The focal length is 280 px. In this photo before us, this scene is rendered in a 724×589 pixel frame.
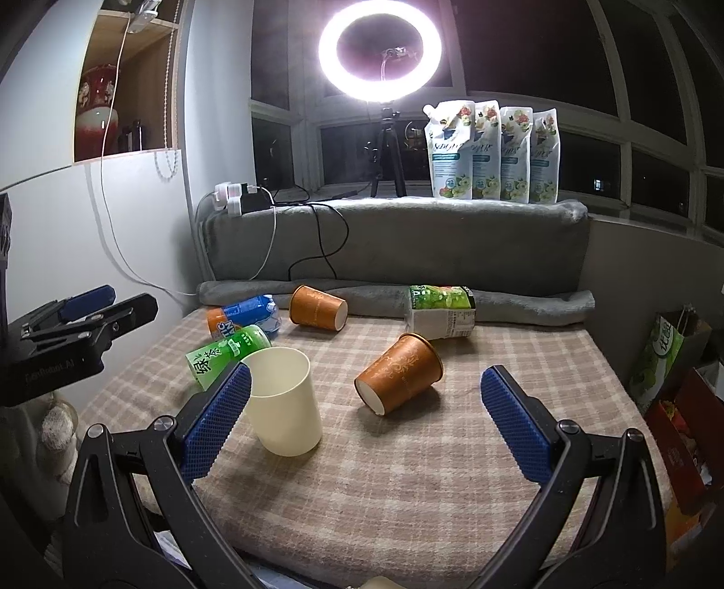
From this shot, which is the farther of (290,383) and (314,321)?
(314,321)

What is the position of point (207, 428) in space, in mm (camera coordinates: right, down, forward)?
(-50, 45, 70)

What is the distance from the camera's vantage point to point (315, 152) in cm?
117.3

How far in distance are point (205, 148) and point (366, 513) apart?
814 mm

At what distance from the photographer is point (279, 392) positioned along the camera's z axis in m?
0.27

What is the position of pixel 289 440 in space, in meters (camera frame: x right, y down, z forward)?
(-0.068, 0.141, 0.222)

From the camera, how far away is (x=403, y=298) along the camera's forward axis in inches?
18.77

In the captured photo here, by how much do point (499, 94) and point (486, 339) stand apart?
110.7 centimetres

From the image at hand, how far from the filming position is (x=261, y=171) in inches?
38.69

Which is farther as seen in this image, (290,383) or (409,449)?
(290,383)

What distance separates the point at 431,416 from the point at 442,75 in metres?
1.24

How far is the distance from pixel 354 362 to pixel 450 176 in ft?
1.32

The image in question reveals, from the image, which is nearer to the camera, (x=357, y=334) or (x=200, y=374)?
(x=200, y=374)

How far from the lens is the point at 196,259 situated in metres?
0.63

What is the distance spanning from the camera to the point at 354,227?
1.616 feet

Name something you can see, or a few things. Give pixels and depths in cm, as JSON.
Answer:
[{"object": "upright cream plastic cup", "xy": [284, 400], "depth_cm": 20.7}]

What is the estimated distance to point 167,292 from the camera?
0.54m

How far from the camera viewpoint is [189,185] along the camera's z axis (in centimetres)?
56.2
